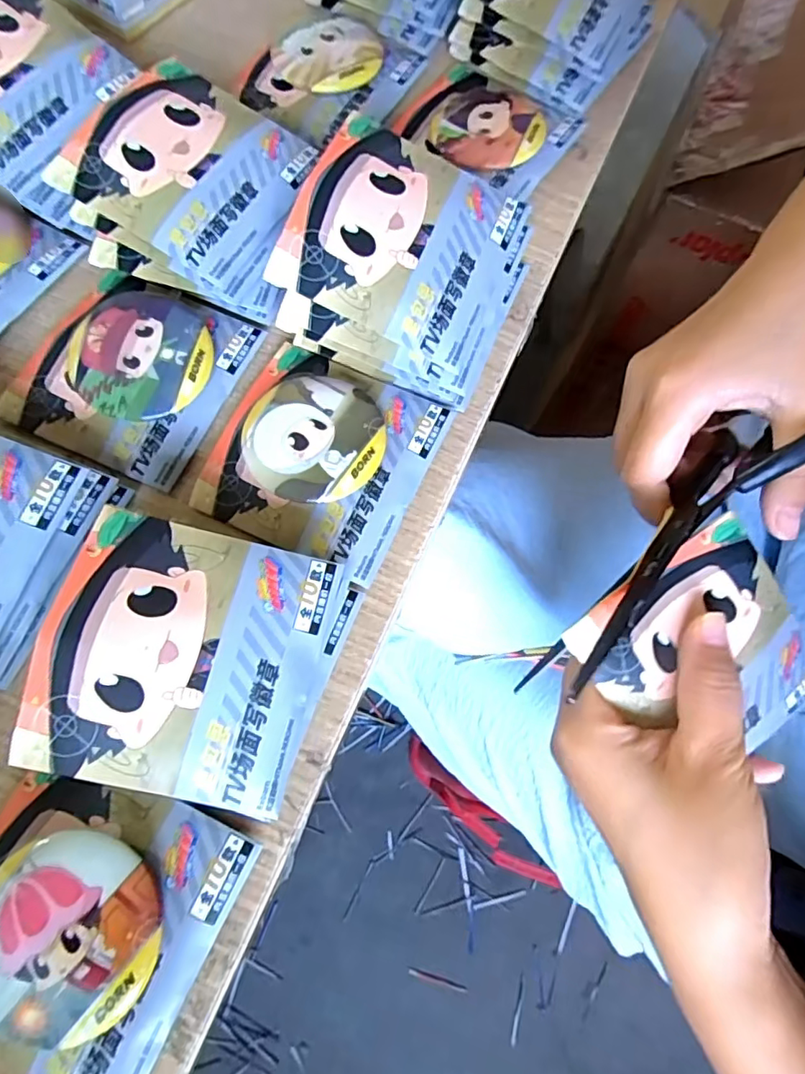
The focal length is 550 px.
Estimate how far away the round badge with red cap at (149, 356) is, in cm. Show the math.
Edges: (66, 371), (212, 371)
Actual size ≈ 6.1 cm
Size in the image = 212 - 66 = 146 px
Distance = focal length × actual size / size in the image = 550 × 6.1 / 146 = 23.0 cm
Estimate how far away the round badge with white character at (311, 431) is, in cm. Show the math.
Edges: (239, 439), (386, 438)
Actual size ≈ 5.9 cm
Size in the image = √((386 - 239)² + (439 - 438)²) = 147 px
Distance = focal length × actual size / size in the image = 550 × 5.9 / 147 = 22.1 cm
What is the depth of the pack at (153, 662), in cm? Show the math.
Edges: (38, 632), (315, 699)
Actual size ≈ 9.1 cm
Size in the image = √((315 - 38)² + (699 - 632)²) = 285 px
Distance = focal length × actual size / size in the image = 550 × 9.1 / 285 = 17.6 cm
